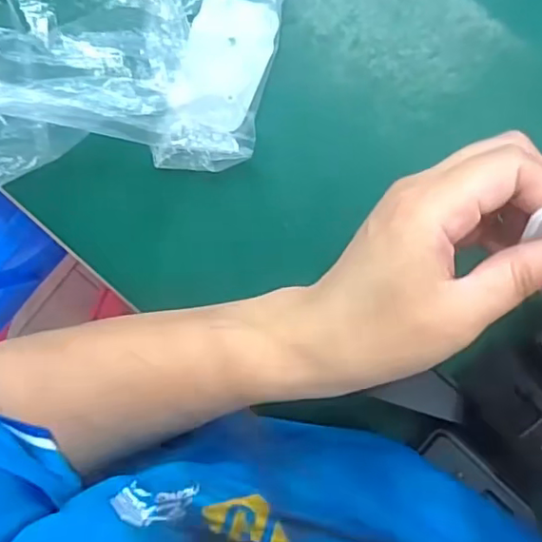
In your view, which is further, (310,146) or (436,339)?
(310,146)

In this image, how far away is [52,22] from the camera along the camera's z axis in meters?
0.29

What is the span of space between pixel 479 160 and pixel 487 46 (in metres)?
0.13

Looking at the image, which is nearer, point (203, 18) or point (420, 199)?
point (420, 199)

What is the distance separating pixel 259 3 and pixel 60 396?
22.6 centimetres

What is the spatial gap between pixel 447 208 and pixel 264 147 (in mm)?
144

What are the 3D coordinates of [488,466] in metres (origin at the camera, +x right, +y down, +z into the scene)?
(0.110, 0.098, 0.293)

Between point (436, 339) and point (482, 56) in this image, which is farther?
point (482, 56)

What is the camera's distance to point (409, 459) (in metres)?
0.28

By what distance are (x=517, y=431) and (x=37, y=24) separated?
31.7 centimetres

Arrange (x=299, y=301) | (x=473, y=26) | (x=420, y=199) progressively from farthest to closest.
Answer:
1. (x=473, y=26)
2. (x=299, y=301)
3. (x=420, y=199)

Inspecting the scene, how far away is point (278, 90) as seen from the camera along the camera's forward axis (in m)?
0.31

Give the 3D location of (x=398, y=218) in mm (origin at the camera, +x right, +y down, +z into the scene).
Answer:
(44, -19, 197)

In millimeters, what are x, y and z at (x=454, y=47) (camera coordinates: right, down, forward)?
(98, -120, 299)

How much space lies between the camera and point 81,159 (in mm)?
322

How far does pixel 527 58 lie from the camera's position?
295 mm

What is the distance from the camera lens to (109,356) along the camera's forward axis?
0.28m

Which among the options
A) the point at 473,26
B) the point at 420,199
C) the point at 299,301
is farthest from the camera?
the point at 473,26

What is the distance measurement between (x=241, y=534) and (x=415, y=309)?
3.69 inches

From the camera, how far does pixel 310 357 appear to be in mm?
217

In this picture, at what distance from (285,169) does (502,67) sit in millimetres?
128

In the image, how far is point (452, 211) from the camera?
19.5 centimetres

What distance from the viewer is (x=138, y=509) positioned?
8.09 inches
